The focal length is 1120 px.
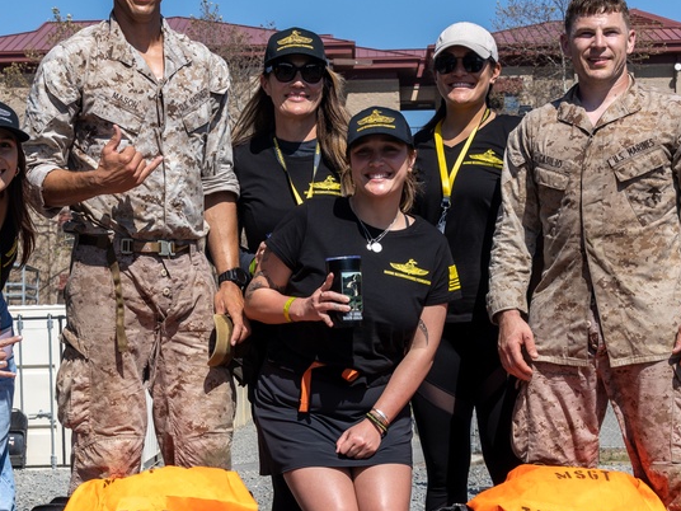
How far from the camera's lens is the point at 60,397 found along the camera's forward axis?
13.9 ft

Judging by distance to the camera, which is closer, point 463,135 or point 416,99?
point 463,135

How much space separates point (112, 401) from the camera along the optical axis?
4264 mm

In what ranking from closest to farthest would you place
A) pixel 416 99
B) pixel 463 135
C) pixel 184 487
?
pixel 184 487 < pixel 463 135 < pixel 416 99

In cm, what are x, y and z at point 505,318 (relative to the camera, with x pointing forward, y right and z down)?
(426, 62, 24)

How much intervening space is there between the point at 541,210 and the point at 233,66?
27930 millimetres

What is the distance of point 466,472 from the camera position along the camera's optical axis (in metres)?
4.67

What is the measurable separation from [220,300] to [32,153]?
0.94 m

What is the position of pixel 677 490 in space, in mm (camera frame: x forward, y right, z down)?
(4165, 1237, 863)

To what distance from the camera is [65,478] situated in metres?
12.0

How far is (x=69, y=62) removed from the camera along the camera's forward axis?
4351mm

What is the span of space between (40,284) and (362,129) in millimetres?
28269

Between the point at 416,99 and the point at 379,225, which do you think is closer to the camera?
the point at 379,225

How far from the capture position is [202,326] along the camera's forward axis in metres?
4.41

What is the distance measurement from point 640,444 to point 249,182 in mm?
1915

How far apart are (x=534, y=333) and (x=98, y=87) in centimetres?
194

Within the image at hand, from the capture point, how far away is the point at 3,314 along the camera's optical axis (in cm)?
441

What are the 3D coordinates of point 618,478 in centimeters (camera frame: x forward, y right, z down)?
(411, 101, 81)

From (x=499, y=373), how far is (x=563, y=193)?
792 mm

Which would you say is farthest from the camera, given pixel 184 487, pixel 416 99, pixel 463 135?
pixel 416 99

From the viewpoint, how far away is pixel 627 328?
4.14 metres

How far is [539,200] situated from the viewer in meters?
4.39
